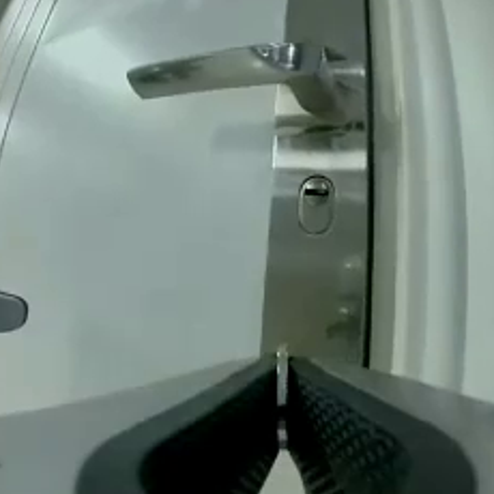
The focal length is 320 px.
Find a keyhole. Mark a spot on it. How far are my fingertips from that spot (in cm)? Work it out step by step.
Where the fingertips would meet: pixel (265, 360), depth ~ 10.7 cm
Keyhole: pixel (316, 200), depth ~ 21.3 cm
Ahead = object depth - fingertip depth = 21.3 - 10.7 = 10.6 cm
Right of the fingertips ~ 2.8 cm
Down from the fingertips ~ -5.7 cm
Total distance = sqrt(ahead**2 + right**2 + down**2) = sqrt(10.6**2 + 2.8**2 + (-5.7)**2) = 12.4 cm
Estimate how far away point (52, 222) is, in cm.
31.0
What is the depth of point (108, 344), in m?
0.254
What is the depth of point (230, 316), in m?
0.224
